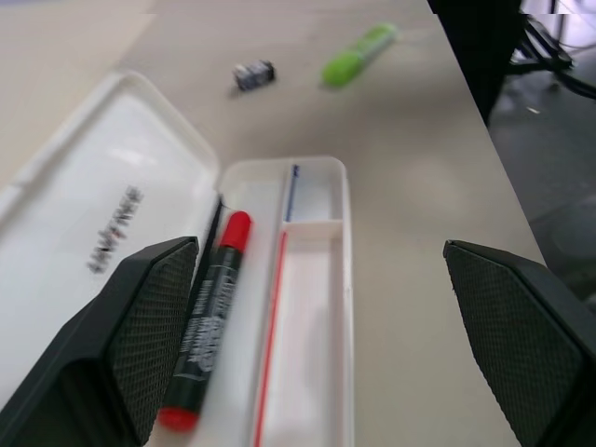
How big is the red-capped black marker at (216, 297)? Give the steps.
Real size ≈ 13.0 cm
Edges: (174, 430), (243, 212)
Size in pixels = √((243 - 174)² + (430 - 212)²) = 229 px
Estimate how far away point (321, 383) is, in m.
0.174
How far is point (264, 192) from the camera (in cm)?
26.5
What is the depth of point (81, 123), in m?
0.165
